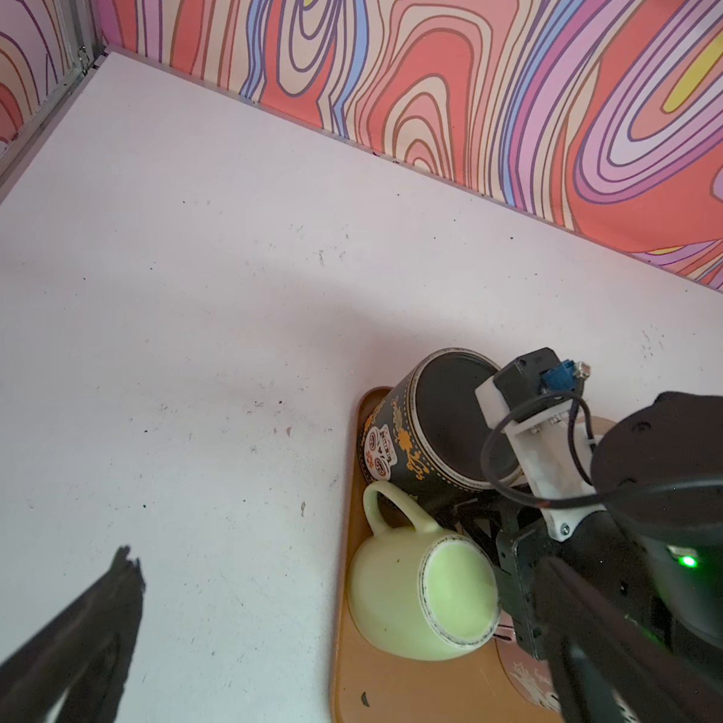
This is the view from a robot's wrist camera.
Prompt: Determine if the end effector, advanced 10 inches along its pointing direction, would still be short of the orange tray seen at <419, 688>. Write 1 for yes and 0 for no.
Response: 0

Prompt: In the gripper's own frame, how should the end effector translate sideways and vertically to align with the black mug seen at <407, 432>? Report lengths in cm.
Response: Right by 5 centimeters, then down by 9 centimeters

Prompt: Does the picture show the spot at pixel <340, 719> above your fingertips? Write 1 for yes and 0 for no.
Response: 0

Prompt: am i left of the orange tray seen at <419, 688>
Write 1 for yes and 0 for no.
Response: 1

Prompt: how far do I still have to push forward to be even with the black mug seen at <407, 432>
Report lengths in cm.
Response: Roughly 18 centimeters

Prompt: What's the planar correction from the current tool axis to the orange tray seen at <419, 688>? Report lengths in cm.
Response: Right by 6 centimeters, then down by 26 centimeters

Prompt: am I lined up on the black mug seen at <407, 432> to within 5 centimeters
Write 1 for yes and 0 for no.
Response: 0

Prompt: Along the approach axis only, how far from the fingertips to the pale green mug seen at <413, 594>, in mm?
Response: Roughly 94 millimeters

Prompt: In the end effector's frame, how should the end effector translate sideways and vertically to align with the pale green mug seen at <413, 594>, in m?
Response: Right by 0.05 meters, then down by 0.14 meters

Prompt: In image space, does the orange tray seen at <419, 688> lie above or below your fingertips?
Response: Below

